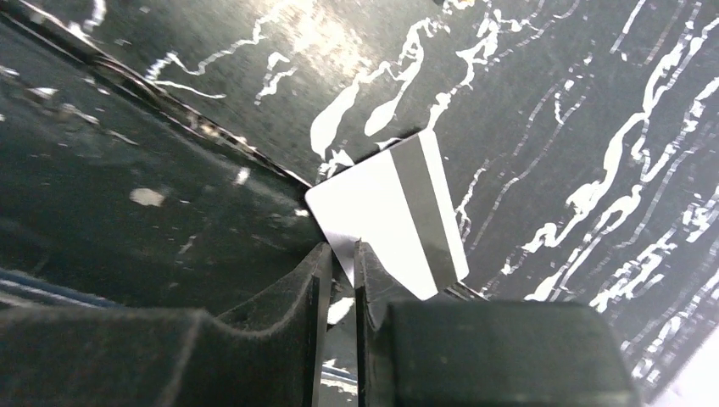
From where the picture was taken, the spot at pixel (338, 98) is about 0.12 meters away.
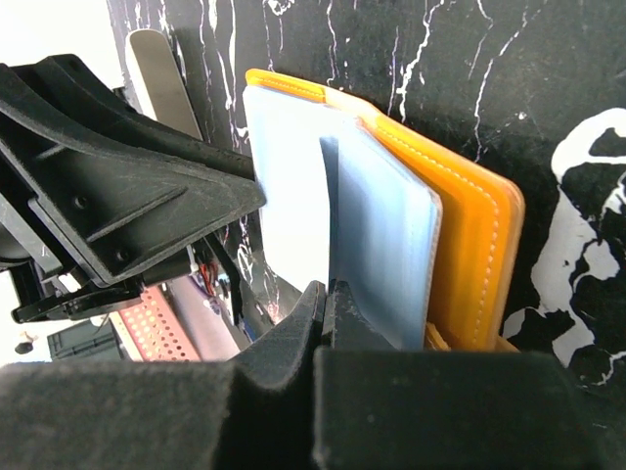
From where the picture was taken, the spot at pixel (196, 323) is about 0.68 meters away.
